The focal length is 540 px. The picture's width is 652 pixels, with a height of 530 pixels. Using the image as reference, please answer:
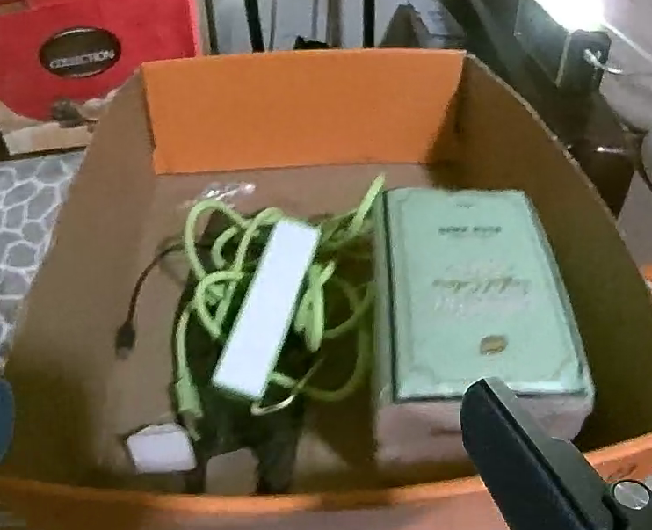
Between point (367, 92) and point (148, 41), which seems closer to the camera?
point (367, 92)

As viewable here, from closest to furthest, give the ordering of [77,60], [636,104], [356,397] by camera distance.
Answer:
[356,397], [77,60], [636,104]

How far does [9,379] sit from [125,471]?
90mm

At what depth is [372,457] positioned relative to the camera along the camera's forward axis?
0.246 m

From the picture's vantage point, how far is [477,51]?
835 mm

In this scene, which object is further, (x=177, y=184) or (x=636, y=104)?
(x=636, y=104)

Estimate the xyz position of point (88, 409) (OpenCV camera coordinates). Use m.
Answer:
(-0.109, 0.070, 0.231)

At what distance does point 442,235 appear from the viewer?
0.242m

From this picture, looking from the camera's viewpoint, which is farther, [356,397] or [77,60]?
[77,60]

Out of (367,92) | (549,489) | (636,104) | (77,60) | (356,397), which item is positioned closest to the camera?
(549,489)

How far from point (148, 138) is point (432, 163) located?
217 mm

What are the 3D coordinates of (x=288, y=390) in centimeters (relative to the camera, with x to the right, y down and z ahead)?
(-1.8, 6.3, 26.7)

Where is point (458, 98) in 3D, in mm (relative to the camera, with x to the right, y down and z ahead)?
(100, -120, 378)

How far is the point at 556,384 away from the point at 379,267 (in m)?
0.093

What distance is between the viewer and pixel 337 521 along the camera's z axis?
151 millimetres

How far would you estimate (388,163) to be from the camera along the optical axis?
41.2 centimetres

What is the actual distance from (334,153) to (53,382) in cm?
27.1

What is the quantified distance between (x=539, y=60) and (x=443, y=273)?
0.497 metres

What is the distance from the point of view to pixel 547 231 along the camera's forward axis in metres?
0.287

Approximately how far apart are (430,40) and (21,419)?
2.989 feet

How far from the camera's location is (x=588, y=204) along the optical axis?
0.253 m

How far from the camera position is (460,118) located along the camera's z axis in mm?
383

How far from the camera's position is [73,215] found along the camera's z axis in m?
0.236
